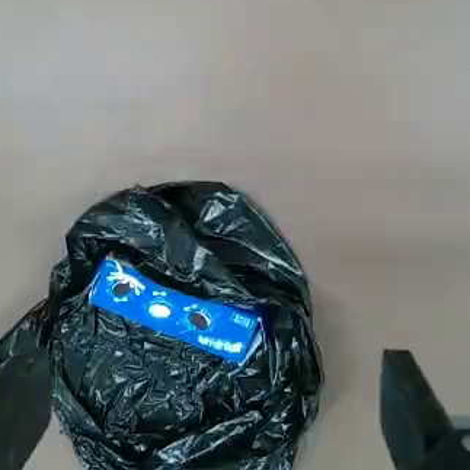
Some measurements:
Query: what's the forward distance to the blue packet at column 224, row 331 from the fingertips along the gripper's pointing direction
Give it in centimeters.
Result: 41.4
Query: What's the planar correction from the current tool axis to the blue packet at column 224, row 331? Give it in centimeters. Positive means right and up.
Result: (-2.3, -16.5)
